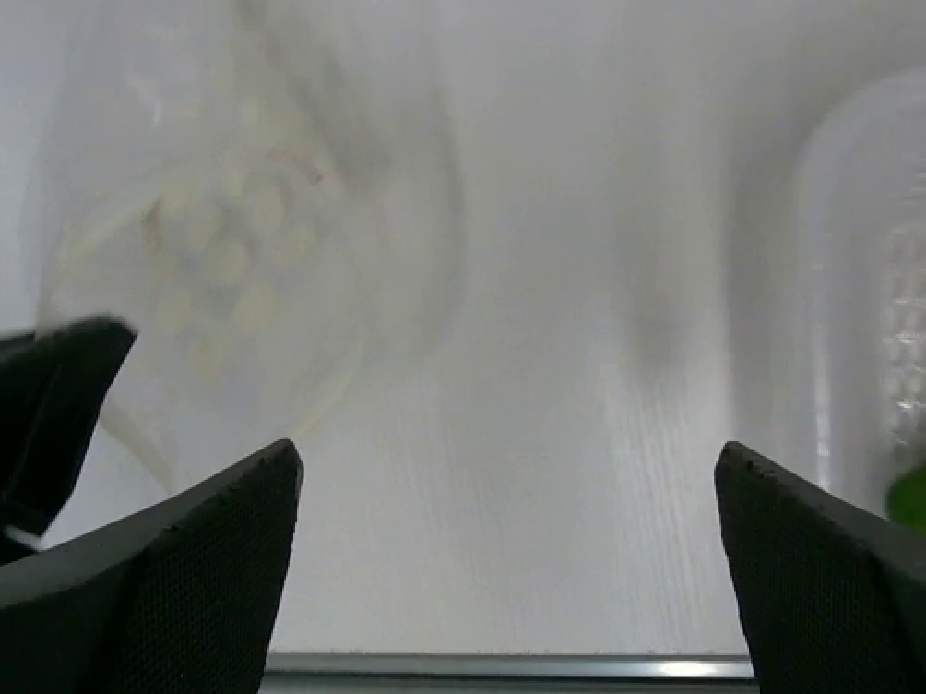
What depth would a depth sensor at the camera report for the white basket seen at (867, 209)?
0.335 metres
